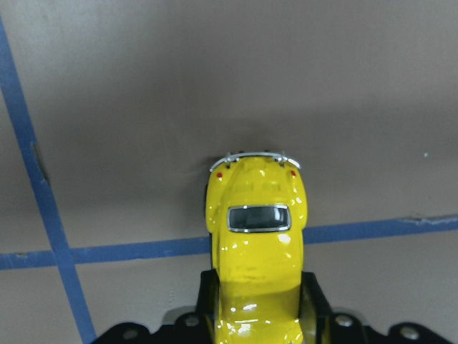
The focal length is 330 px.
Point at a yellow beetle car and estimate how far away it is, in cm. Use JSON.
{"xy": [256, 200], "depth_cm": 14.3}
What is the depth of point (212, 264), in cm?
15.3
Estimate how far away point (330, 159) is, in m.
0.164
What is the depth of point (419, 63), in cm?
14.8
